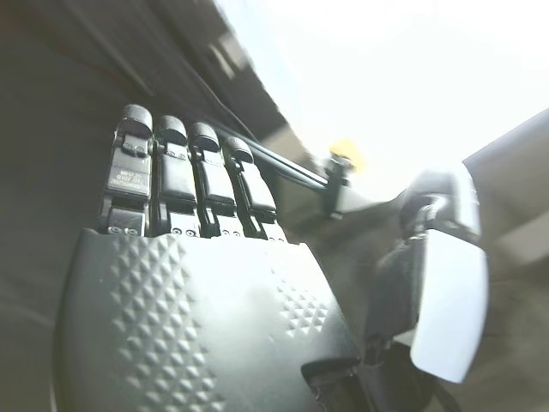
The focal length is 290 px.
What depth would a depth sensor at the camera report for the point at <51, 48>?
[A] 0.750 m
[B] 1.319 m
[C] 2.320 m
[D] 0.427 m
[D]

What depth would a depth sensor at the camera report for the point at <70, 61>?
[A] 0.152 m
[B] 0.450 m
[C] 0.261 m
[B]

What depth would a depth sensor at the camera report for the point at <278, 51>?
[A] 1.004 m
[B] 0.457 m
[B]

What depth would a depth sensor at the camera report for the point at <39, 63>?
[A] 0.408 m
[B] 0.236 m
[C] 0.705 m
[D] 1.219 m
[A]

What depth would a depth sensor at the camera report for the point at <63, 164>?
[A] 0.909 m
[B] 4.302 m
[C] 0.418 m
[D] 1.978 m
[C]

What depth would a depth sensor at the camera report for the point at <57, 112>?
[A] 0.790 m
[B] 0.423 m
[B]

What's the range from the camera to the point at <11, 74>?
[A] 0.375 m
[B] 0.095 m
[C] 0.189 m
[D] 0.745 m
[A]

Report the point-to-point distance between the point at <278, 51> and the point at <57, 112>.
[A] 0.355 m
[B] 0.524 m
[A]

